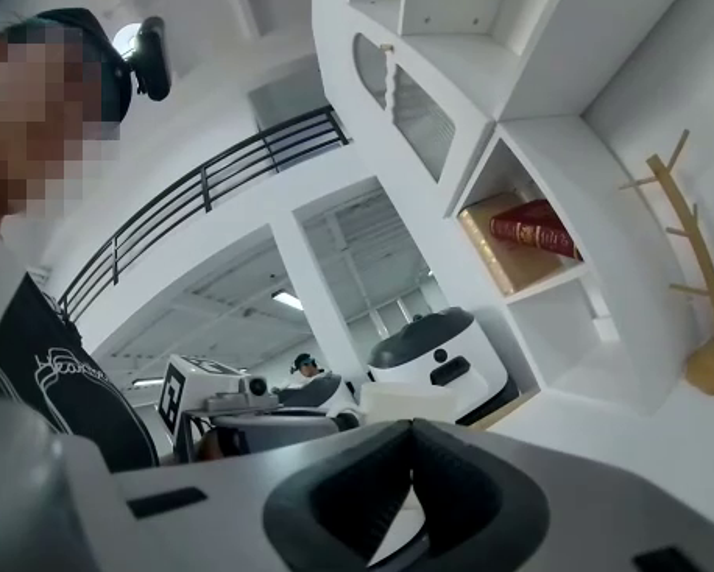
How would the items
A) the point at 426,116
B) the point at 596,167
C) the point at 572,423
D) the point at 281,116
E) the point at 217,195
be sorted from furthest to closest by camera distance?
the point at 281,116, the point at 217,195, the point at 426,116, the point at 572,423, the point at 596,167

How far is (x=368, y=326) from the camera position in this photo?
4.159 m

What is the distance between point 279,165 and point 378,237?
1492 millimetres

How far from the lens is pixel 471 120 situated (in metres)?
0.309

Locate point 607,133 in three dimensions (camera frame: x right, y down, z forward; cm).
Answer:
(44.1, -31.0, 24.6)

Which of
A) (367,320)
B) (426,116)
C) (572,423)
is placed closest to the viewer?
(572,423)

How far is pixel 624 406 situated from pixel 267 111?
4.038 meters

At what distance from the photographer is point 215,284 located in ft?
9.123

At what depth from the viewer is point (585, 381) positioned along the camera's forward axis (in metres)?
0.324

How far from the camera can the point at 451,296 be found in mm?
1492

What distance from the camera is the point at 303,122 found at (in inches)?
99.61

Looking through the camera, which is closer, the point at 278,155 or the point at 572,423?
the point at 572,423

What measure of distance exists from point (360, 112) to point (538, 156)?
5.676 ft

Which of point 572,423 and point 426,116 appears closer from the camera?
point 572,423

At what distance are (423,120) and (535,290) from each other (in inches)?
17.36

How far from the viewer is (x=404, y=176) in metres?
1.385

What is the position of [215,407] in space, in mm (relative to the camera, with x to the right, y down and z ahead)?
(-119, 95, 173)

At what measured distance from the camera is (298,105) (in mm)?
2852

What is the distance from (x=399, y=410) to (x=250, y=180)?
2.787 metres

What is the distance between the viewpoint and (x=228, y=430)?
0.156 metres

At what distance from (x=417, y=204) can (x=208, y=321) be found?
3.193m

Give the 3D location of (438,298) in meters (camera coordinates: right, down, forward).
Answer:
(1.359, 0.200, 3.773)
